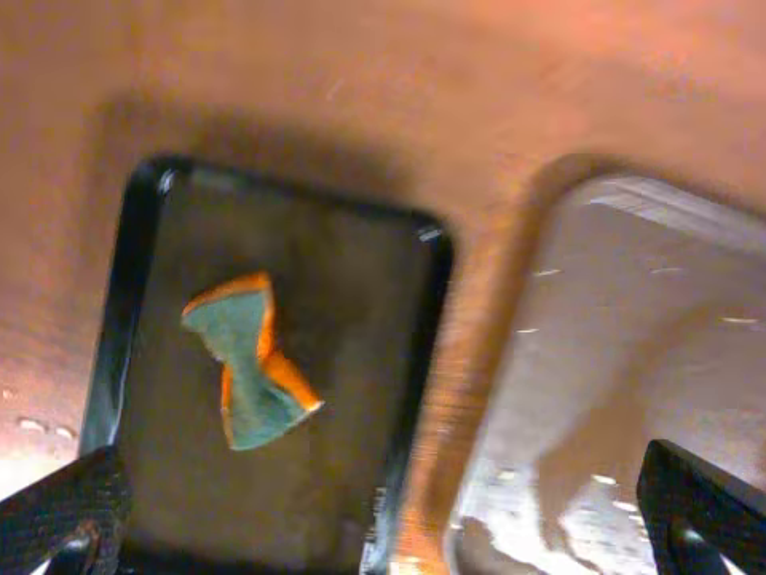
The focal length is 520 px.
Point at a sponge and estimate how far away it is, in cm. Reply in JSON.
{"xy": [251, 384], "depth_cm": 30.1}
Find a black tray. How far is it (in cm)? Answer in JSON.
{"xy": [339, 288], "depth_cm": 33.2}
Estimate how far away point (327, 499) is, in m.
0.344
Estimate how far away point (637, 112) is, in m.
0.350
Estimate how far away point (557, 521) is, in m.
0.365
